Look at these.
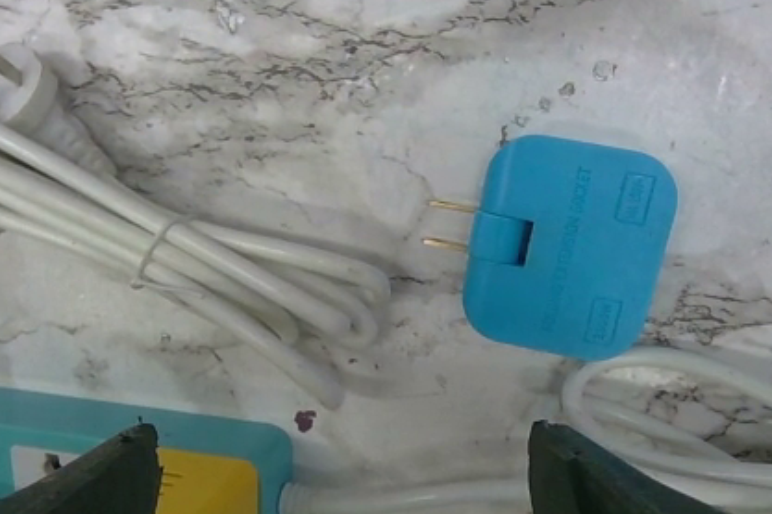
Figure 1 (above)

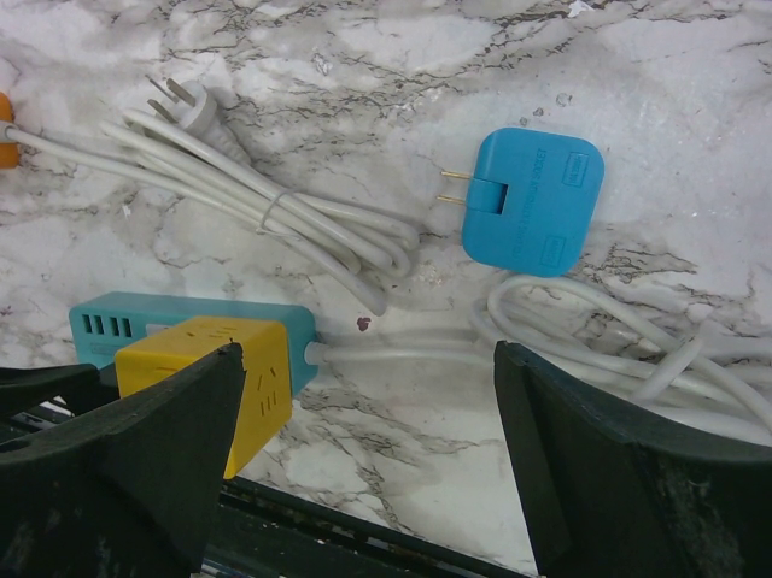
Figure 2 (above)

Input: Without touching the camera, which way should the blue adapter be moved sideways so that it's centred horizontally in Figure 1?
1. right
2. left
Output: 2.
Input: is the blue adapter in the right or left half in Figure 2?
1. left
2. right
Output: 2.
